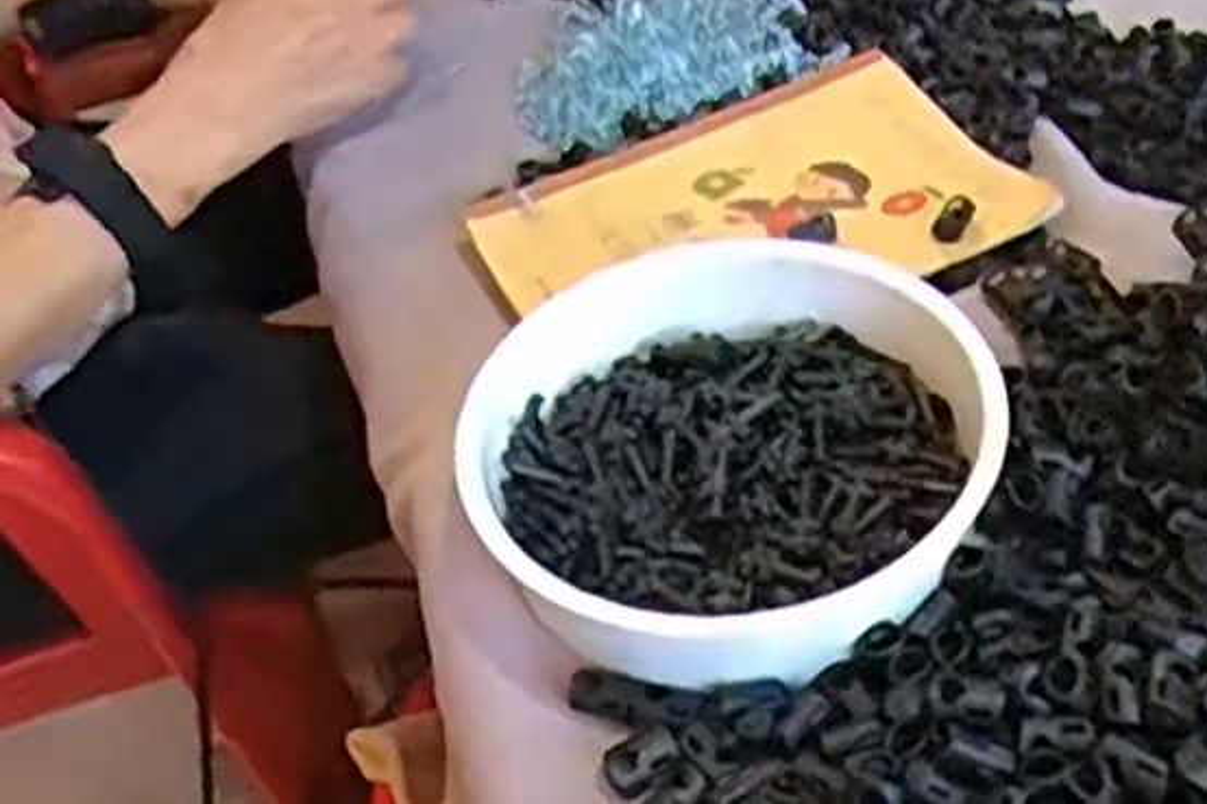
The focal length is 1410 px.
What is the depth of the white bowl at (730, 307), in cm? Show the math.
Edges: (454, 454), (1006, 454)
Real size ≈ 17.5 cm
Apparent size = 1006 − 454 = 552 px
Depth = focal length × real size / apparent size = 1410 × 17.5 / 552 = 44.7 cm
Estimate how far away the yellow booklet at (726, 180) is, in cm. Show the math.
Edges: (513, 316), (972, 138)
Real size ≈ 20.3 cm
Apparent size = √((972 − 513)² + (316 − 138)²) = 492 px
Depth = focal length × real size / apparent size = 1410 × 20.3 / 492 = 58.2 cm
